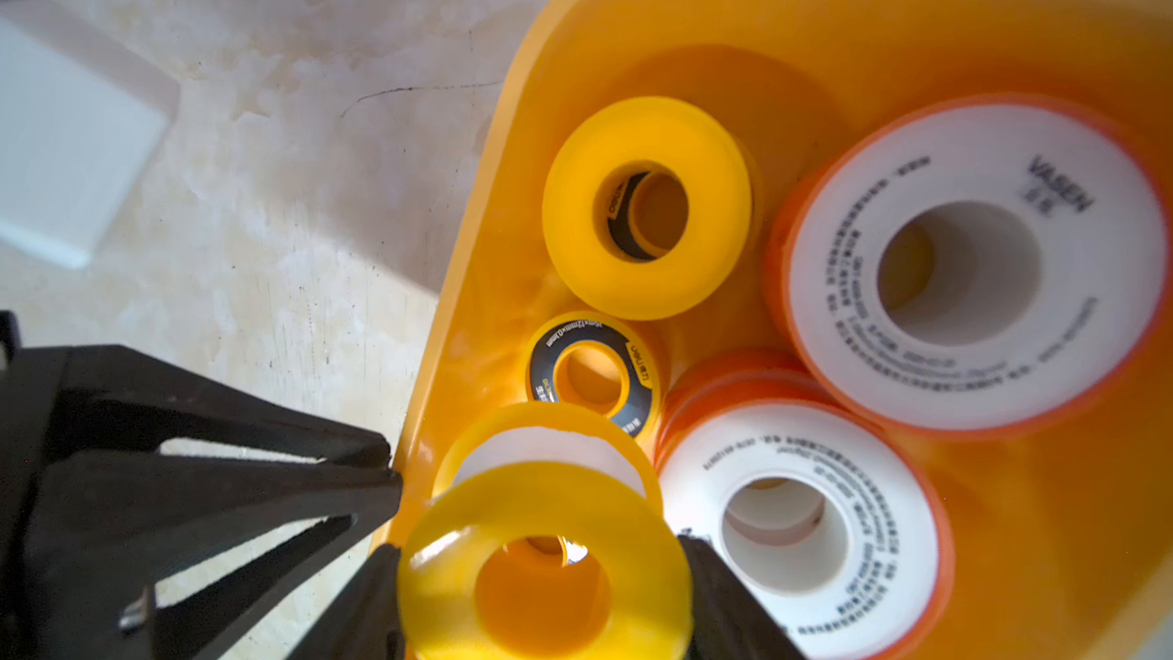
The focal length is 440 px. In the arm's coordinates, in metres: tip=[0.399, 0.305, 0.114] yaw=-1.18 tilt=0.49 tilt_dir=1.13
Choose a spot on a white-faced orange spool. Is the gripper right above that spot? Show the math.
White-faced orange spool: pixel (1030, 199)
Spot straight below the gripper: (623, 420)
Error right in the picture ≈ 0.098 m
Error up in the picture ≈ 0.074 m
Picture right, in the arm's axes = (cos(yaw), sin(yaw)) = (cos(-1.18), sin(-1.18)) = (0.381, -0.925)
Picture up, in the arm's axes = (-sin(yaw), cos(yaw)) = (0.925, 0.381)
Move = error right · picture right + error up · picture up = 0.098 · (0.381, -0.925) + 0.074 · (0.925, 0.381) = (0.106, -0.062) m
Goal = tip + move = (0.399, 0.305) + (0.106, -0.062) = (0.505, 0.243) m
Length of the move = √(0.106² + (-0.062)²) = 0.123 m
Lined up (within 0.02 m)? 0.123 ≥ 0.02, so no
